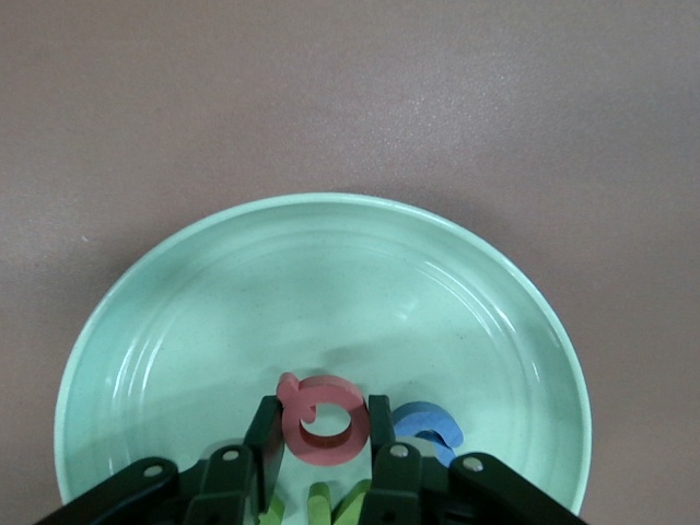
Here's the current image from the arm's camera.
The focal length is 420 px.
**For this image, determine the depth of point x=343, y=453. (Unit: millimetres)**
155

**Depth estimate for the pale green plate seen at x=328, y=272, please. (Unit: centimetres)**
16.5

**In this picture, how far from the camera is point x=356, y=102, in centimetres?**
15.9

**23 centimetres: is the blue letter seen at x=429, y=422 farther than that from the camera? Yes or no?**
No.

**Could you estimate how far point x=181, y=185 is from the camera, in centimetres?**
16.3

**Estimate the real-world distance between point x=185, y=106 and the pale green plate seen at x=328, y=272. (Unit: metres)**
0.083

